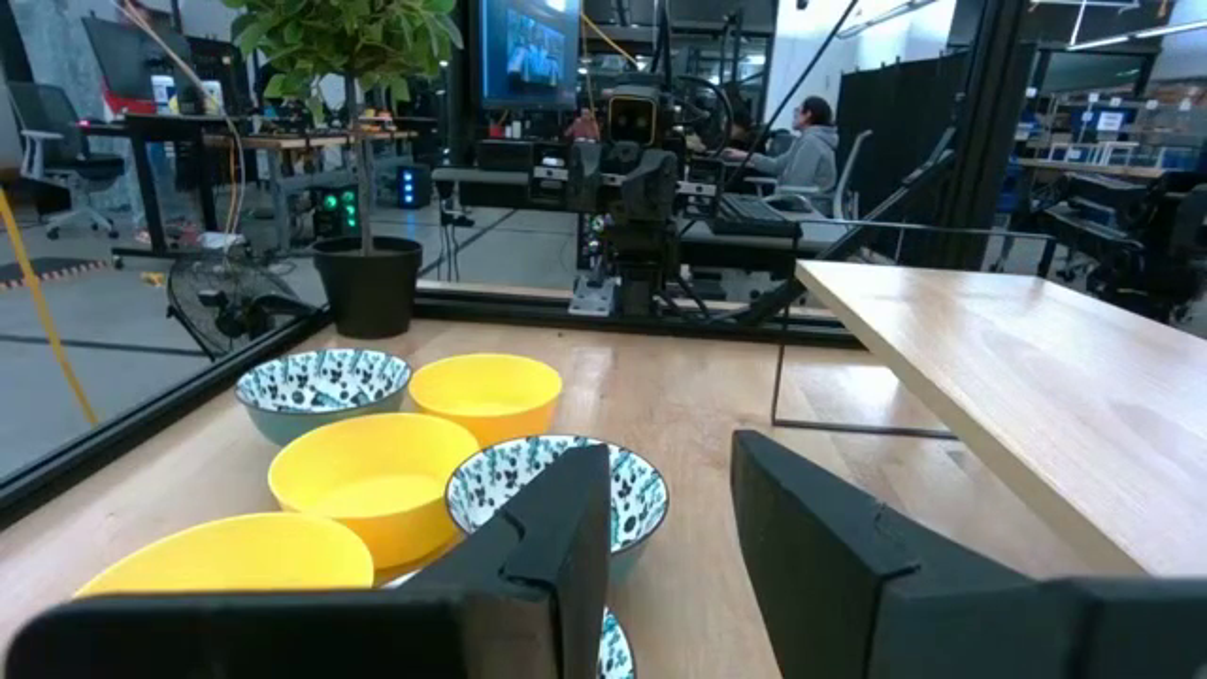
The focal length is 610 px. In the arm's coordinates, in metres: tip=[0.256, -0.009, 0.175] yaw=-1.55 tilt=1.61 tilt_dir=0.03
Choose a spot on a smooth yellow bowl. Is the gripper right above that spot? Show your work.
Smooth yellow bowl: at (278, 549)
Where the gripper would land: below the picture
Offset right in the picture ≈ -0.156 m
Offset up in the picture ≈ 0.138 m
Picture right, in the arm's axes = (cos(yaw), sin(yaw)) = (cos(-1.55), sin(-1.55)) = (0.021, -1.000)
Picture up, in the arm's axes = (-sin(yaw), cos(yaw)) = (1.000, 0.021)
Move = offset right · picture right + offset up · picture up = -0.156 · (0.021, -1.000) + 0.138 · (1.000, 0.021) = (0.135, 0.159) m
New position = tip + move = (0.256, -0.009) + (0.135, 0.159) = (0.391, 0.150) m
Distance to move = √(0.135² + 0.159²) = 0.209 m
Lined up (within 0.02 m)? 0.209 ≥ 0.02, so no
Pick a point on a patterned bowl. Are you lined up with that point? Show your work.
Patterned bowl: at (493, 474)
Where the gripper would land: below the picture
Offset right in the picture ≈ -0.071 m
Offset up in the picture ≈ 0.214 m
Picture right, in the arm's axes = (cos(yaw), sin(yaw)) = (cos(-1.55), sin(-1.55)) = (0.021, -1.000)
Picture up, in the arm's axes = (-sin(yaw), cos(yaw)) = (1.000, 0.021)
Move = offset right · picture right + offset up · picture up = -0.071 · (0.021, -1.000) + 0.214 · (1.000, 0.021) = (0.213, 0.075) m
New position = tip + move = (0.256, -0.009) + (0.213, 0.075) = (0.469, 0.066) m
Distance to move = √(0.213² + 0.075²) = 0.226 m
Lined up (within 0.02 m)? 0.226 ≥ 0.02, so no
